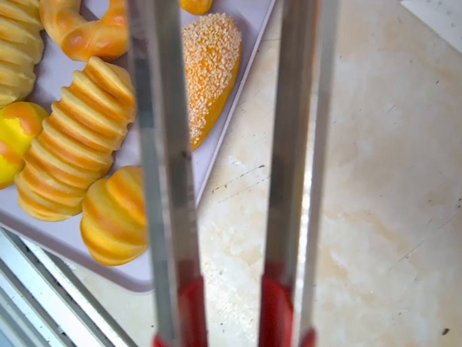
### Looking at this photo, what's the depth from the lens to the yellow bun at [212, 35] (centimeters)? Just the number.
22.8

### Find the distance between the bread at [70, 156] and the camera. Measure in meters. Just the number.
0.251

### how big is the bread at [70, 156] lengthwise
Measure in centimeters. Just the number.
14.2

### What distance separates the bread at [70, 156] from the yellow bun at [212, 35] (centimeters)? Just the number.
15.0

